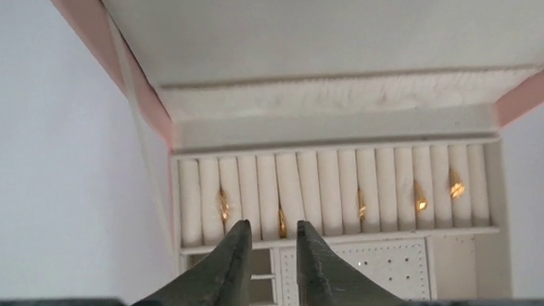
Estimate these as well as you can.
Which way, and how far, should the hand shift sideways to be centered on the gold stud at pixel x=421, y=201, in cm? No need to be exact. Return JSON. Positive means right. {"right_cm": 10}
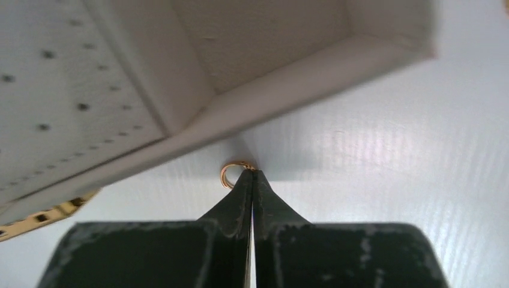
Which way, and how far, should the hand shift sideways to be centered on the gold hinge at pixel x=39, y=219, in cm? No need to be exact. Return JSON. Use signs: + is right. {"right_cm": -6}
